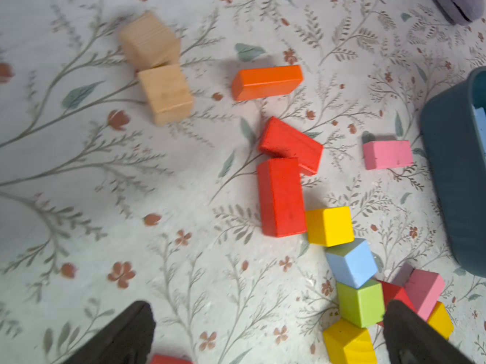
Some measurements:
Input: To approach the green cube seen at (361, 303) from its side facing away from the gripper, should you come in from the right or left, in the camera's view?
Output: right
Input: Relative to the green cube seen at (361, 303), is the camera's pointing error a rightward one?
Output: no
